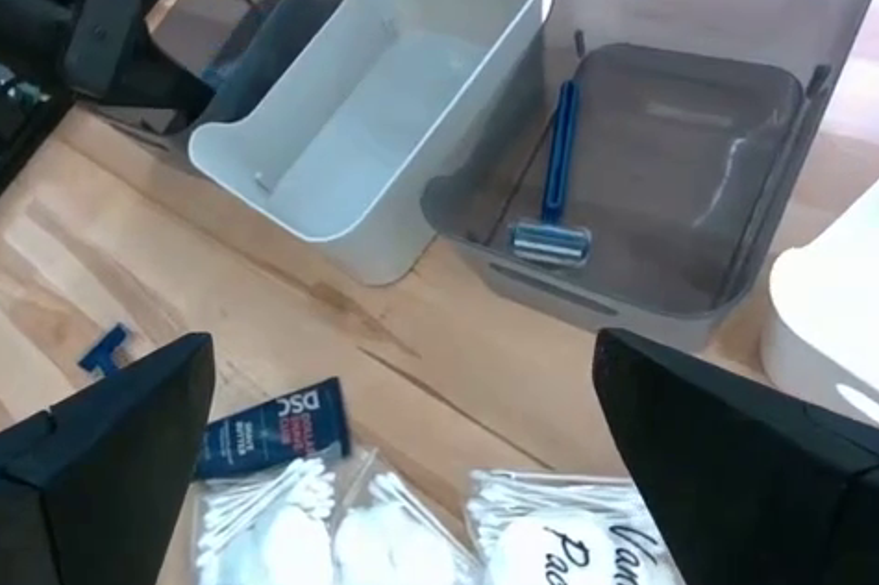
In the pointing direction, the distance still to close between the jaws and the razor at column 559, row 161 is 9.6 inches.
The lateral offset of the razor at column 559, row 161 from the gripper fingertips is 4.0 inches right.
